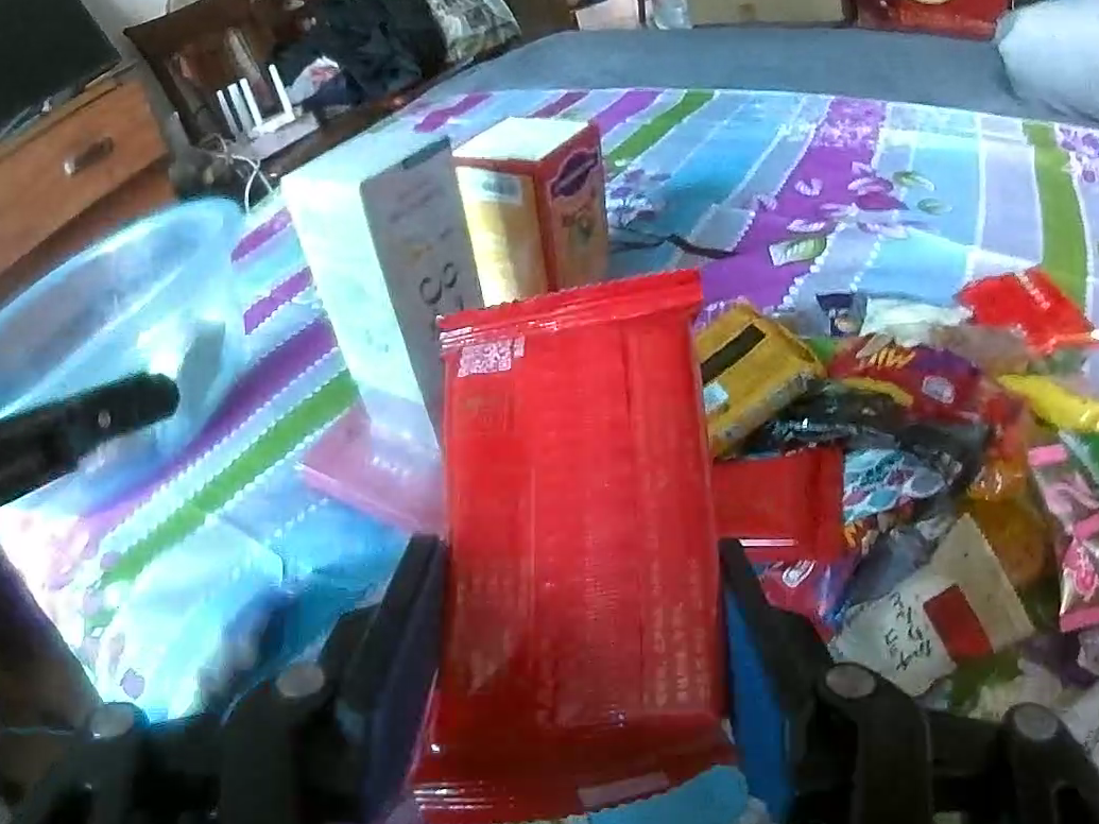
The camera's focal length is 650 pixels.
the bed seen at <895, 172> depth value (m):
0.56
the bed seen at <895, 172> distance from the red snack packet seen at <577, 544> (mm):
604
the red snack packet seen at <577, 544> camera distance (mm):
112
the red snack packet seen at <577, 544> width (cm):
5
